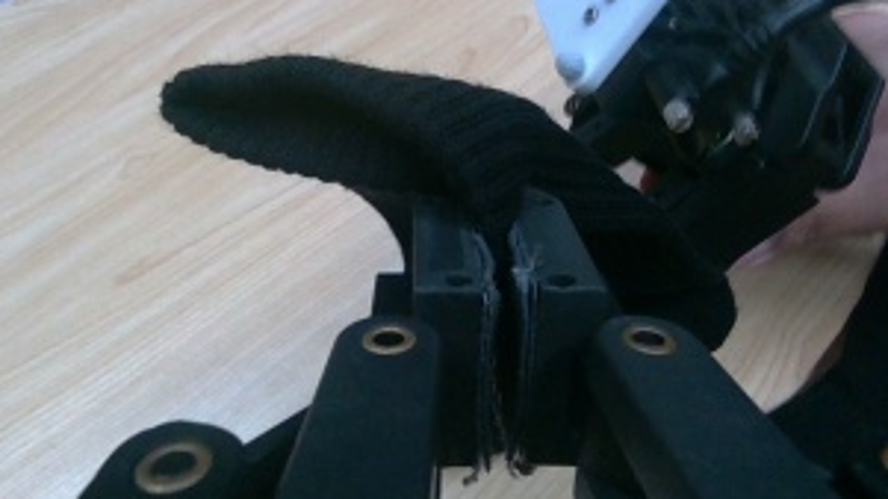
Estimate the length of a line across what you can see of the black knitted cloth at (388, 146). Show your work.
Actual size: about 12.1 cm
Edge pixels: (177, 76), (692, 248)
Size in pixels = sqrt((692 - 177)^2 + (248 - 76)^2) = 543 px
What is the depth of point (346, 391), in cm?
6.5
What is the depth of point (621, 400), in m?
0.066
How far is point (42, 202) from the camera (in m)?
0.306
